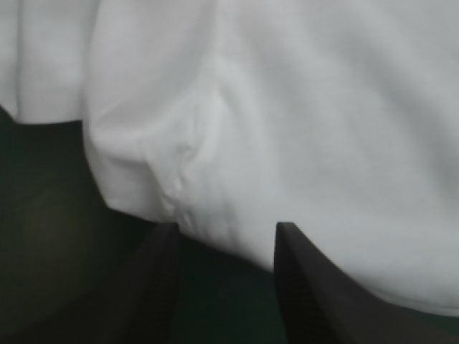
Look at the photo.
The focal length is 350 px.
Reaching the cloth at pixel (237,116) means the fingers travel 0.3 centimeters to the right, 3.3 centimeters up and 4.9 centimeters forward.
